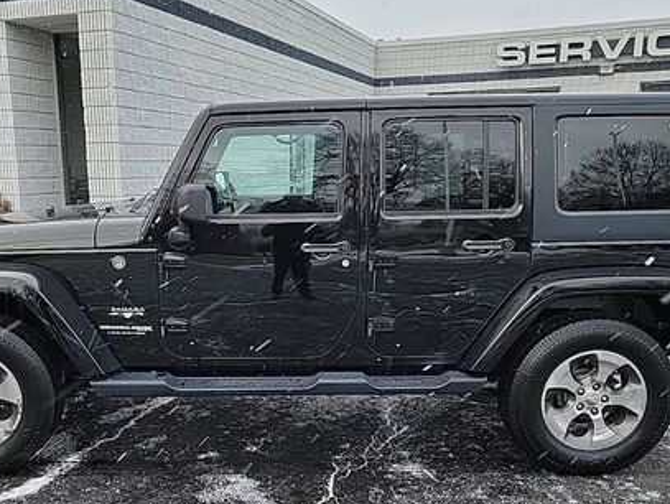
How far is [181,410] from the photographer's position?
15.9 feet

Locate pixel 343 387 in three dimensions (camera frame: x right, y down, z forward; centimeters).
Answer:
(4, 72, 381)

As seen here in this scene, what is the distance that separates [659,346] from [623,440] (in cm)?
53

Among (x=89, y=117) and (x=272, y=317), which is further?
(x=89, y=117)

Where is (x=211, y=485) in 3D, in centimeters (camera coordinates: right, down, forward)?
(-65, 122, 371)

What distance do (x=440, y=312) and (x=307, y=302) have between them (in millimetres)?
711

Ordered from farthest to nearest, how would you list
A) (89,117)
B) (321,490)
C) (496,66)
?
(496,66) → (89,117) → (321,490)

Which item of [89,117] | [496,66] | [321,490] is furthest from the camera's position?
[496,66]

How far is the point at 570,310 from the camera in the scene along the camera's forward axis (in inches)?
158

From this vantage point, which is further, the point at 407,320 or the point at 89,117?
the point at 89,117

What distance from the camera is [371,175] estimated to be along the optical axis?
12.7 ft

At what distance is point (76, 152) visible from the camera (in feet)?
37.7

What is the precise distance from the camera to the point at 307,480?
3.80 meters

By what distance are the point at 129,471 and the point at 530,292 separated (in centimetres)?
235

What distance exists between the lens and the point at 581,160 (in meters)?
3.92

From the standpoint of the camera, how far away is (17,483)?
12.1 feet

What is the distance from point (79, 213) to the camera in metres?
4.22

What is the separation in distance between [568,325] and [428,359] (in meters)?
0.76

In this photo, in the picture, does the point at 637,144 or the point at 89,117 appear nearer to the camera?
the point at 637,144

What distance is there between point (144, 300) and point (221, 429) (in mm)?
1163

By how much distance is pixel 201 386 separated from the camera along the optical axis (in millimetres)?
3798

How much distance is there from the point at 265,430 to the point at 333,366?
847 millimetres

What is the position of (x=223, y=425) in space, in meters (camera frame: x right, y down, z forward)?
(-0.72, 1.11, 4.57)
